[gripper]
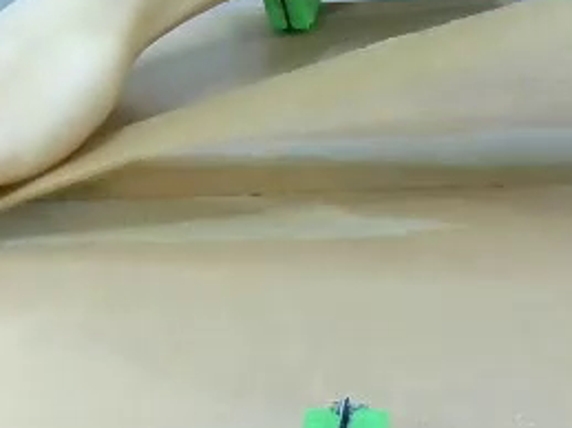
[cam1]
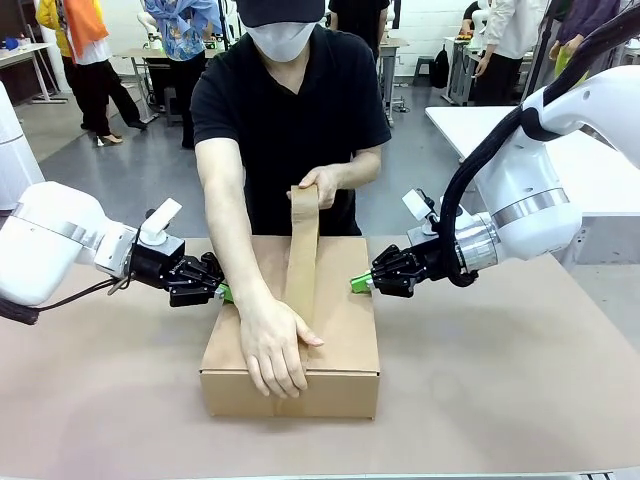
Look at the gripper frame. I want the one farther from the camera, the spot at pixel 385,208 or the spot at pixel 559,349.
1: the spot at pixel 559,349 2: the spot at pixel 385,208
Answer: 2
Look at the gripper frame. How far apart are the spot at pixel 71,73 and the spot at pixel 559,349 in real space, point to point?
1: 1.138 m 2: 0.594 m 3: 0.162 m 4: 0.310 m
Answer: 3
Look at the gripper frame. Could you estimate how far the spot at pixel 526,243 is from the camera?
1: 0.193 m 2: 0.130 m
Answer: 1
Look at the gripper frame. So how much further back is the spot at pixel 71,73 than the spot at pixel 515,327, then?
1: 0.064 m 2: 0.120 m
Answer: 1
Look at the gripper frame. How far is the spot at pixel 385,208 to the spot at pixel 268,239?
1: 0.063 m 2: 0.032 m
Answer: 2
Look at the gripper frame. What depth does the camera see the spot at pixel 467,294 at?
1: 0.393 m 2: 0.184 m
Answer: 2
